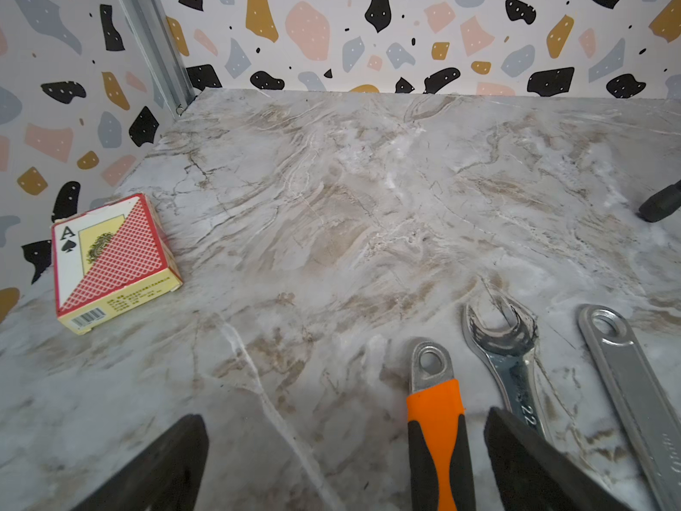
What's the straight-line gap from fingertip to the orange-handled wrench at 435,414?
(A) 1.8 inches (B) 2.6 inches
(B)
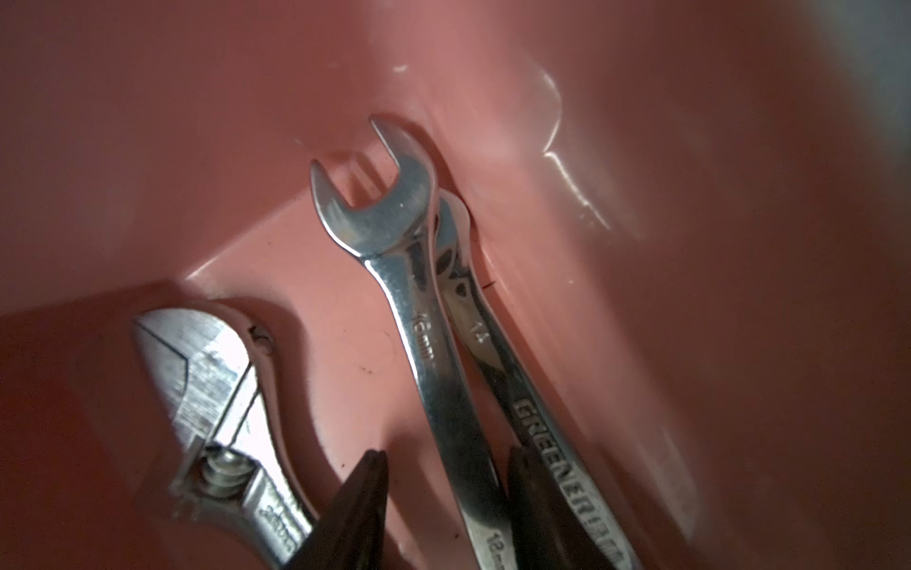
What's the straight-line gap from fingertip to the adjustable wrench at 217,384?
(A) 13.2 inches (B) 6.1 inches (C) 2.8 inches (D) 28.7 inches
(C)
